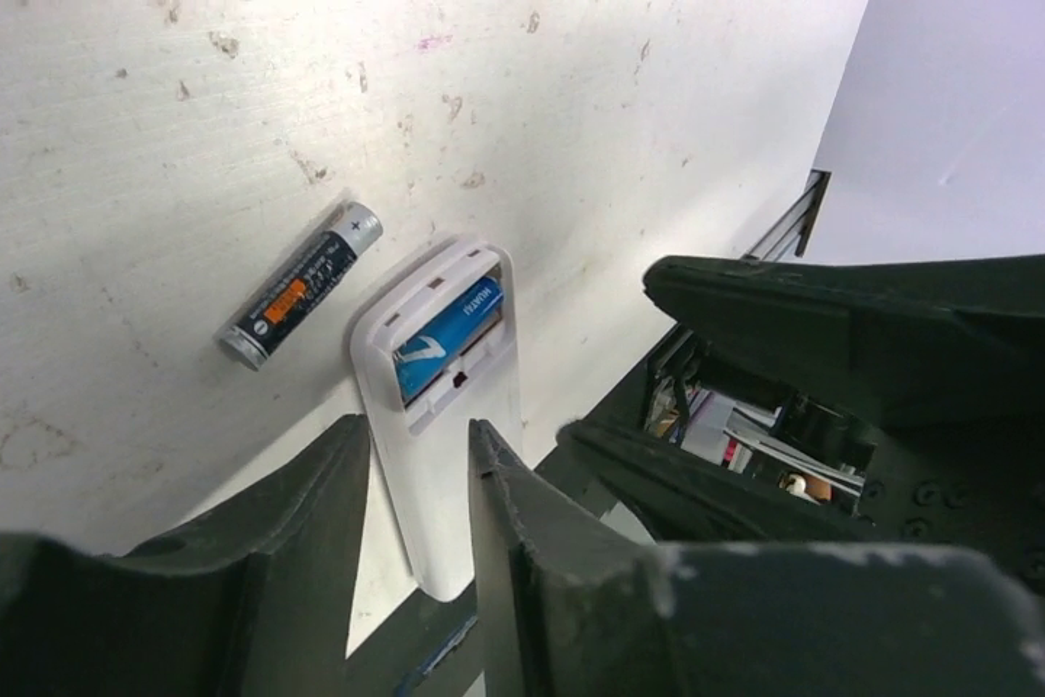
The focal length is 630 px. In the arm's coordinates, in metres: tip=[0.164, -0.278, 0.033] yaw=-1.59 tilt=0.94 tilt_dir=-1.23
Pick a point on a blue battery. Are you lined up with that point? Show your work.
Blue battery: pixel (427, 352)
Going straight down, the gripper lands at: (339, 385)
Error right in the image ≈ 0.019 m
Error up in the image ≈ 0.006 m
Image right, in the arm's axes = (cos(yaw), sin(yaw)) = (cos(-1.59), sin(-1.59)) = (-0.019, -1.000)
Image up, in the arm's axes = (-sin(yaw), cos(yaw)) = (1.000, -0.019)
Move = error right × image right + error up × image up = 0.019 × (-0.019, -1.000) + 0.006 × (1.000, -0.019) = (0.006, -0.019) m
New position = tip + move = (0.164, -0.278) + (0.006, -0.019) = (0.170, -0.297) m
Length of the move = √(0.006² + (-0.019)²) = 0.01992 m
Lined up (within 0.02 m)? 0.01992 < 0.02, so yes
